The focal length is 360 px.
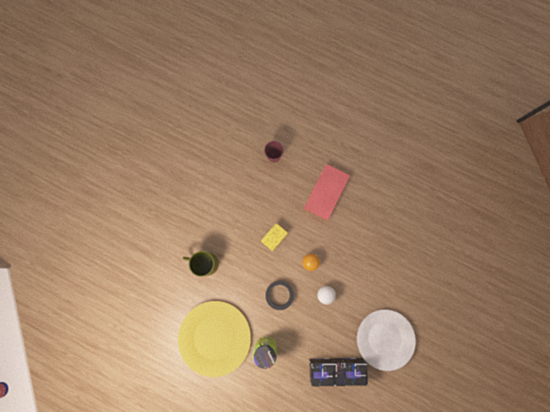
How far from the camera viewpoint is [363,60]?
151.4 cm

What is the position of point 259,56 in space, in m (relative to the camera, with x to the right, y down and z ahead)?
(-0.063, -0.632, 1.517)

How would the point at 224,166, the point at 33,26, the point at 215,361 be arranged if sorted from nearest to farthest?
the point at 215,361
the point at 224,166
the point at 33,26

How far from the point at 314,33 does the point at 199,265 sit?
3.530 ft

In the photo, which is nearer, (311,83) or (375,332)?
(375,332)

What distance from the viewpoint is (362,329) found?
132.6cm

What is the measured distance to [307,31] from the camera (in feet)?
5.04

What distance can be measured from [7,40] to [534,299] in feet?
7.78

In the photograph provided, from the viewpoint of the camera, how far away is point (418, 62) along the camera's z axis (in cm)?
151.3

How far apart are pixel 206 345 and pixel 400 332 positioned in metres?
0.72

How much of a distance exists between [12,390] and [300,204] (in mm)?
1248

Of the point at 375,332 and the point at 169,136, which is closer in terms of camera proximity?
the point at 375,332

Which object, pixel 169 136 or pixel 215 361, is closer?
pixel 215 361

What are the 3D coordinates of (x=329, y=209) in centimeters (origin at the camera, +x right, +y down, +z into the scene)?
(21.0, 1.5, 138.5)

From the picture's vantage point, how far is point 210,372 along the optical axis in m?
1.30

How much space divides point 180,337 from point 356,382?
64.6cm

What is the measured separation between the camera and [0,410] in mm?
1285

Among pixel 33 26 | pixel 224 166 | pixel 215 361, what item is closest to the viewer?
pixel 215 361

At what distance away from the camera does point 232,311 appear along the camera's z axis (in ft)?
4.38

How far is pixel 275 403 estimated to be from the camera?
1298 mm

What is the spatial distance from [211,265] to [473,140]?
115.8 centimetres

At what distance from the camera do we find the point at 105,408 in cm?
129.6

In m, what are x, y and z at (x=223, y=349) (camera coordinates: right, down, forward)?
(-0.191, 0.530, 1.324)
